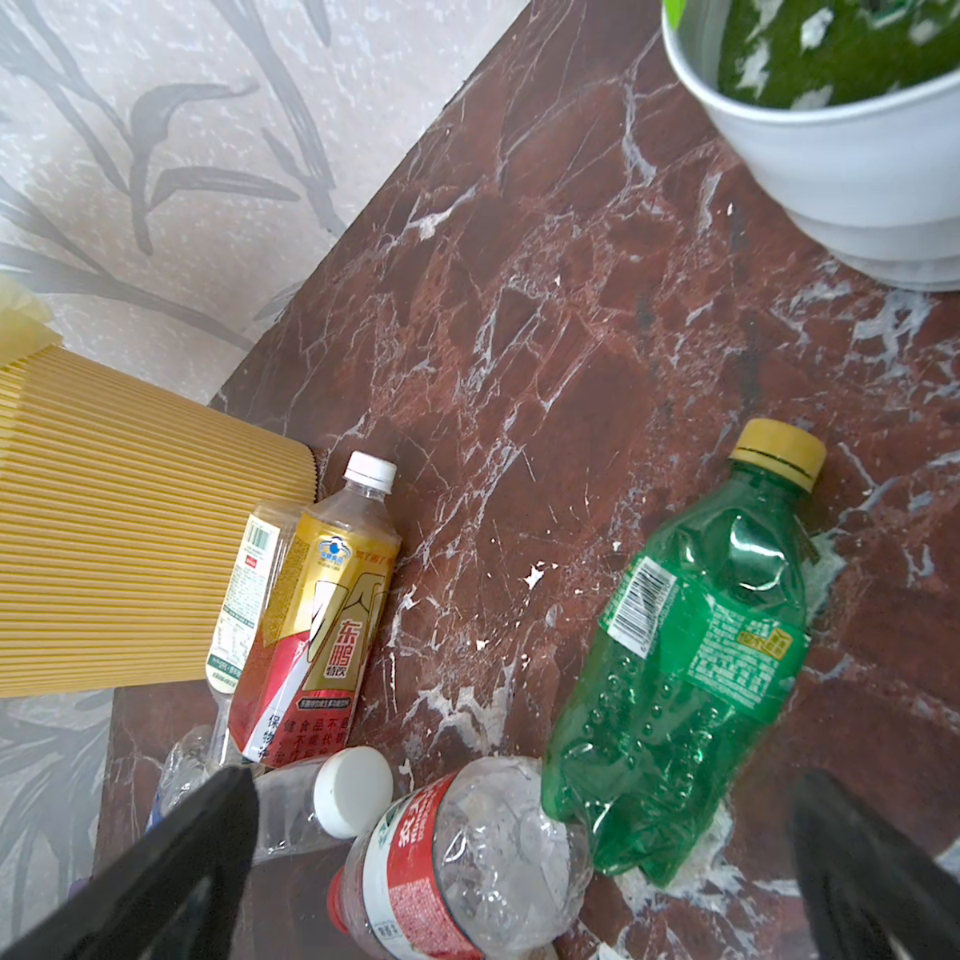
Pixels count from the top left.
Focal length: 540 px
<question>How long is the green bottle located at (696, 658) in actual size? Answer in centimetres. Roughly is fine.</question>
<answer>15</answer>
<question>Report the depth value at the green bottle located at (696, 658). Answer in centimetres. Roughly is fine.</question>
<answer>19</answer>
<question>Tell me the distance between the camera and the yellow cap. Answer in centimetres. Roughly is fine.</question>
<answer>19</answer>
